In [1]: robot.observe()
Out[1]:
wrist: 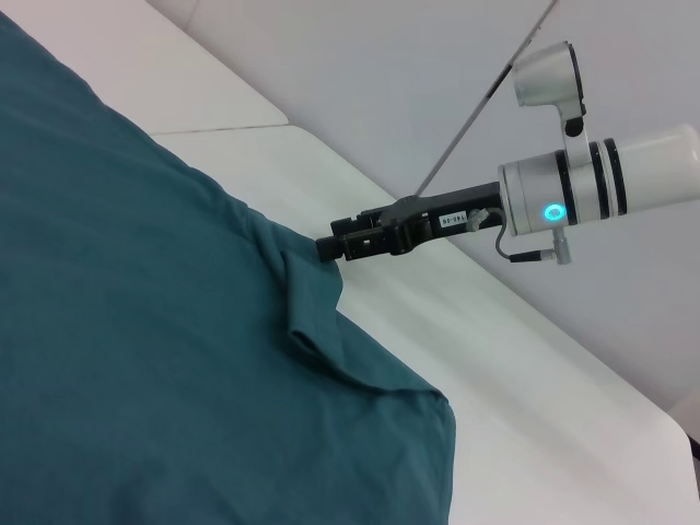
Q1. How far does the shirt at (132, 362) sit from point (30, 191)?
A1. roughly 14.8 centimetres

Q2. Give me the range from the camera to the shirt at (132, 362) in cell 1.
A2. roughly 35.4 centimetres

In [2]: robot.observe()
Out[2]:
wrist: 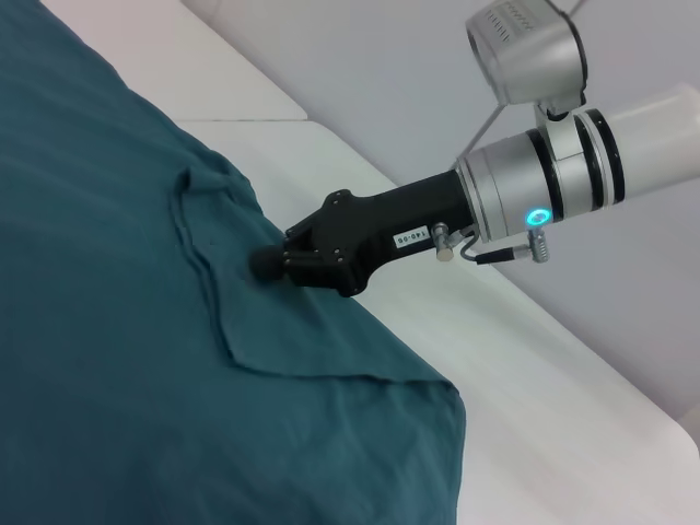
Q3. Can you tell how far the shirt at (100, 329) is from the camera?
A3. roughly 34.0 centimetres

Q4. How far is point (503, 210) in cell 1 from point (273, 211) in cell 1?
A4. roughly 21.6 centimetres

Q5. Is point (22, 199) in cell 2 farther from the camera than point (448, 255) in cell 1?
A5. no

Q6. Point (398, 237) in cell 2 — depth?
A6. roughly 44.7 centimetres

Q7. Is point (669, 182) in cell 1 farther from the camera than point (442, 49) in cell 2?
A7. no

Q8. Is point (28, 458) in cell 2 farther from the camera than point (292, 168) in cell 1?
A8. no

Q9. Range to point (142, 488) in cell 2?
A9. roughly 28.2 centimetres

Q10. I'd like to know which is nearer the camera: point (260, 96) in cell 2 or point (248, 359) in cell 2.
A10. point (248, 359) in cell 2

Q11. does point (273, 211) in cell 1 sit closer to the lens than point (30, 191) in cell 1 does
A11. no

